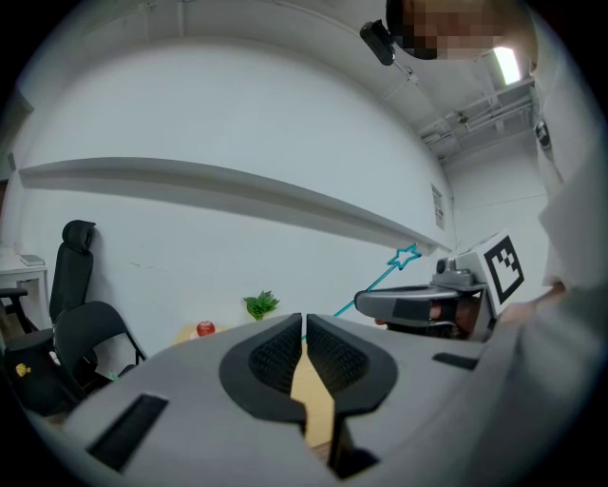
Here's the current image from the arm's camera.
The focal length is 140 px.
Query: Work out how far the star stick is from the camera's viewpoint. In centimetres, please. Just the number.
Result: 129.7
